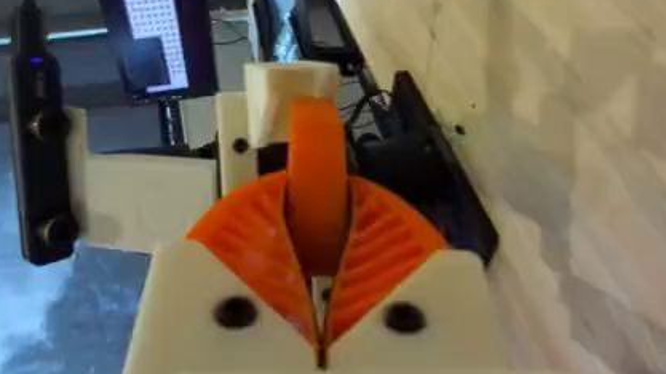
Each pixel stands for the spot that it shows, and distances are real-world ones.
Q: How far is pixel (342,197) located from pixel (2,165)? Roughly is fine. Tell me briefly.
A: The distance is about 2882 millimetres.
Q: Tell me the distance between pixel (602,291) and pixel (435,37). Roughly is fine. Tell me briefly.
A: Straight line: 246 millimetres.
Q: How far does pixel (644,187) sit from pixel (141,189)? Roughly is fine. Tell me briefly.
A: About 273 millimetres apart.
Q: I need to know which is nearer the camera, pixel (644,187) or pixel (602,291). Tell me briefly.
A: That would be pixel (644,187).
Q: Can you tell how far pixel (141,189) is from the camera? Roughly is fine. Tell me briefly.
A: Somewhere near 350 millimetres.
